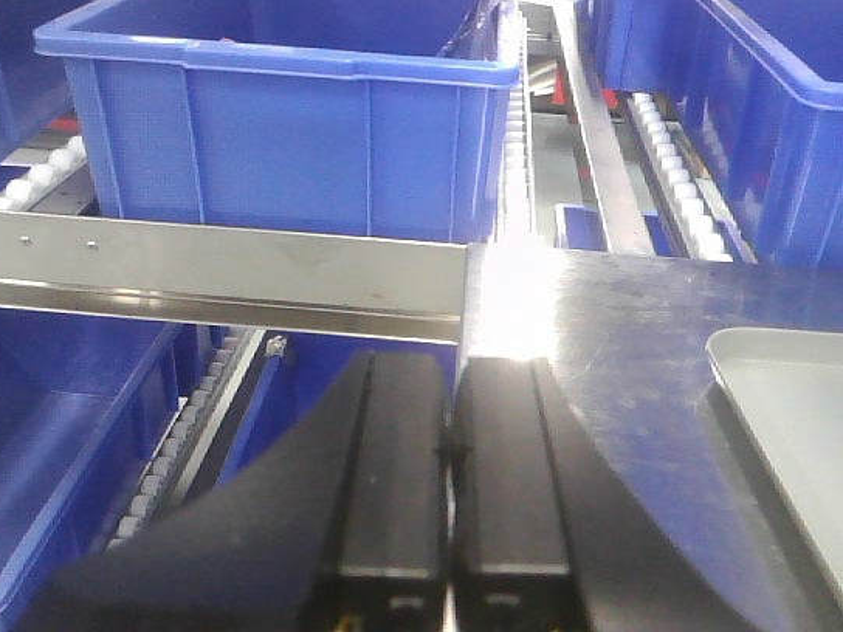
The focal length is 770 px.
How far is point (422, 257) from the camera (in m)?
0.627
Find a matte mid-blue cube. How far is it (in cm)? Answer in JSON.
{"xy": [298, 85], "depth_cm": 53.6}
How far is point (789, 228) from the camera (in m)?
0.592
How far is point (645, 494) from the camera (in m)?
0.338
